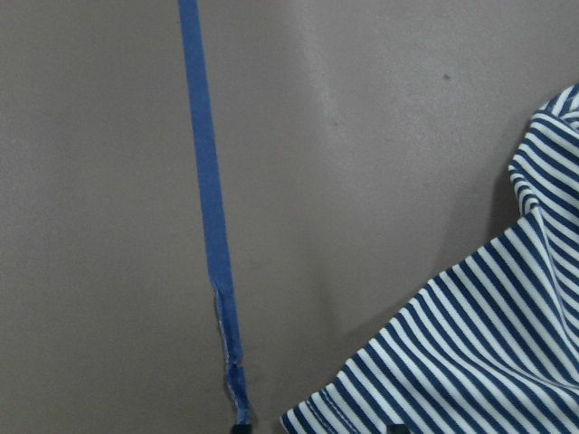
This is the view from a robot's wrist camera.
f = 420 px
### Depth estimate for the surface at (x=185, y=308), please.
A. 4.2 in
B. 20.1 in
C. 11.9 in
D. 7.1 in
D

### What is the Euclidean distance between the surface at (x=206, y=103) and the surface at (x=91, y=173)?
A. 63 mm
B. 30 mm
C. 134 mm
A

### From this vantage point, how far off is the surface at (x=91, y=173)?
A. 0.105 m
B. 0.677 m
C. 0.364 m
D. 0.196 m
D

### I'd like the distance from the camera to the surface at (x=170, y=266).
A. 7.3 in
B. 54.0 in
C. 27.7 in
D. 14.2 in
A

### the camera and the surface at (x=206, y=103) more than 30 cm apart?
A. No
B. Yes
A

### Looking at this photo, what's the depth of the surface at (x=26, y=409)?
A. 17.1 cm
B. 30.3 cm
A

